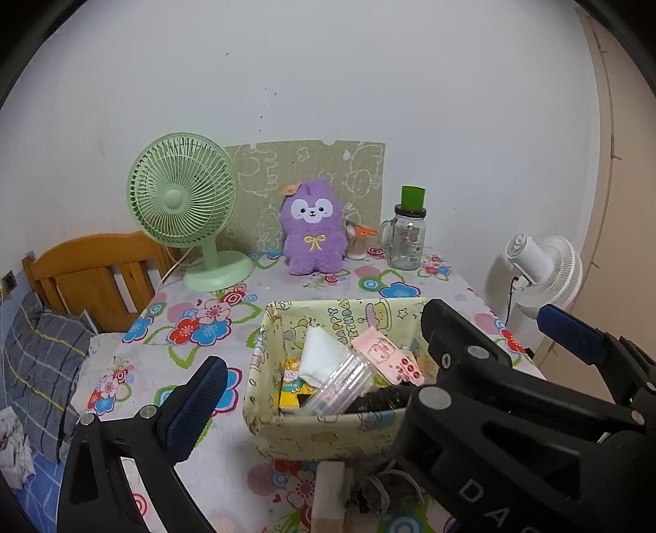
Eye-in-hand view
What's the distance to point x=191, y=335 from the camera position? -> Roughly 15 inches from the viewpoint.
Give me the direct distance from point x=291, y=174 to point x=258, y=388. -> Approximately 20 inches.
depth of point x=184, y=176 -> Maybe 13 inches.
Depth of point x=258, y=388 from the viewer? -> 8 inches, roughly.
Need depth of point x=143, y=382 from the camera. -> The depth is 11 inches.
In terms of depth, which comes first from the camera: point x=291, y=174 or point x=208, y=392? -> It's point x=208, y=392.
